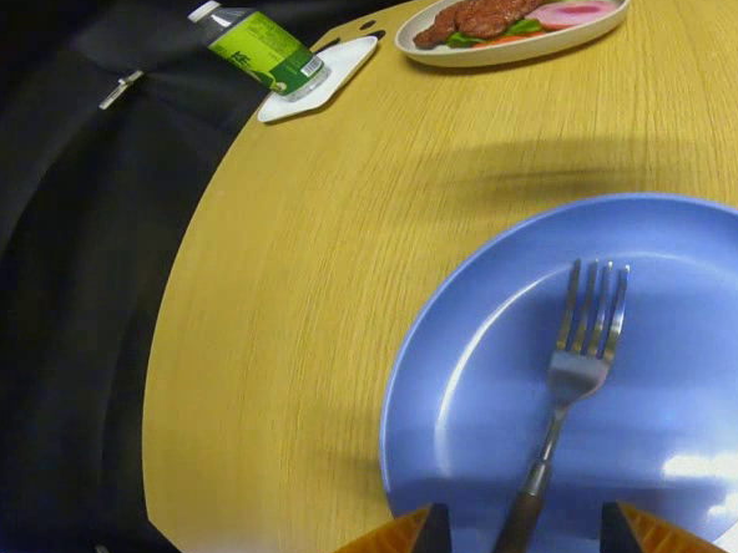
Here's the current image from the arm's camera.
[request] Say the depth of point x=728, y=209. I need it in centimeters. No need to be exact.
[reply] 11 centimeters
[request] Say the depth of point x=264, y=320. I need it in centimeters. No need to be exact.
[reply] 28 centimeters
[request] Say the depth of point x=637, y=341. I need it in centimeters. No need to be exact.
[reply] 13 centimeters
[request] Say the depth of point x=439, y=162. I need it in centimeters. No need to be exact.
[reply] 24 centimeters
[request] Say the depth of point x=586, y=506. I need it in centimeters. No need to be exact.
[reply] 12 centimeters
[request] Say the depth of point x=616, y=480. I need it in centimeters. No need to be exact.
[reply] 11 centimeters
